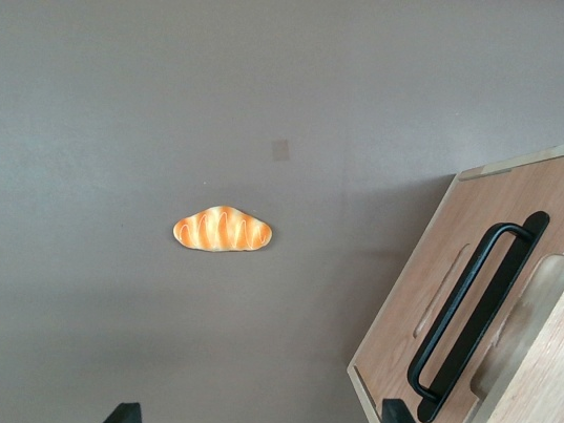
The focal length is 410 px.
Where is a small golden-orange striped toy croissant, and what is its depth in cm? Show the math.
Location: (222, 230)
Endpoints: (173, 228), (271, 228)
Size in pixels = 271 - 173 = 98 px
Physical size: about 13.4 cm
Depth = focal length * physical size / size in pixels = 410 * 13.4 / 98 = 56.1 cm
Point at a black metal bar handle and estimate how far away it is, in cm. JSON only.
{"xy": [483, 319], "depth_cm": 33.9}
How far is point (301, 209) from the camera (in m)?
0.589
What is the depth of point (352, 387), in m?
0.617
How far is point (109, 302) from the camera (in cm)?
59.2
